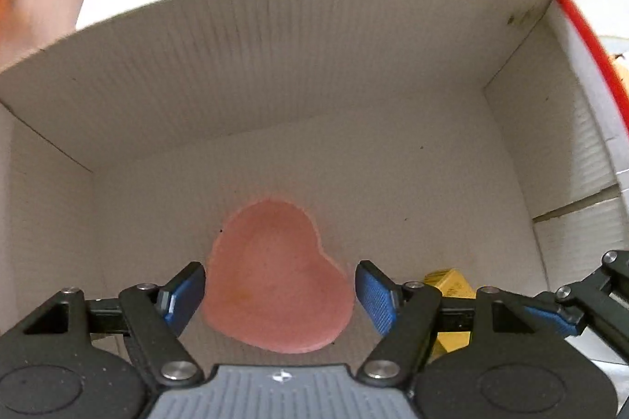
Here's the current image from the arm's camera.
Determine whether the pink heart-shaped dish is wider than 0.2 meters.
no
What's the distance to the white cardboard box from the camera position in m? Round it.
0.15 meters
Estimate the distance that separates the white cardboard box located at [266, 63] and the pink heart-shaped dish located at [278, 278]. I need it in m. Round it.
0.10 meters
